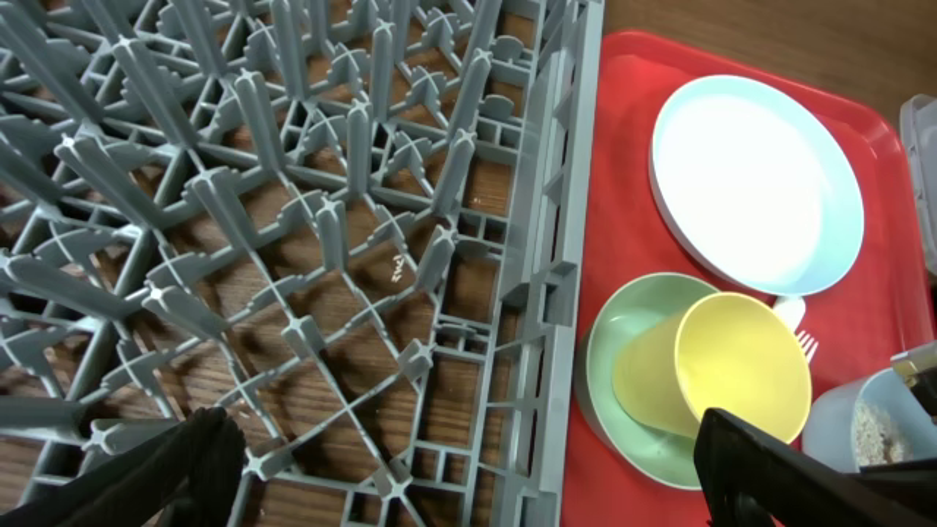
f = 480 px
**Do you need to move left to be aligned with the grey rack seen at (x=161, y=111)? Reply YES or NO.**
YES

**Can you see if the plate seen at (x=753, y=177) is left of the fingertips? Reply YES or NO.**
NO

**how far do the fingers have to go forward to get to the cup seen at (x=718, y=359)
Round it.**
15 cm or so.

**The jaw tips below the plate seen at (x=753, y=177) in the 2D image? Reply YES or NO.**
YES.

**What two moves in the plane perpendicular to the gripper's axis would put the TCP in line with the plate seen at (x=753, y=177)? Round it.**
Move the gripper 23 cm to the right and 3 cm down.

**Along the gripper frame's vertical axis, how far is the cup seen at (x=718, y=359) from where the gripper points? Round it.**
The gripper's vertical error to the cup seen at (x=718, y=359), expressed in its own frame, is 10 cm down.

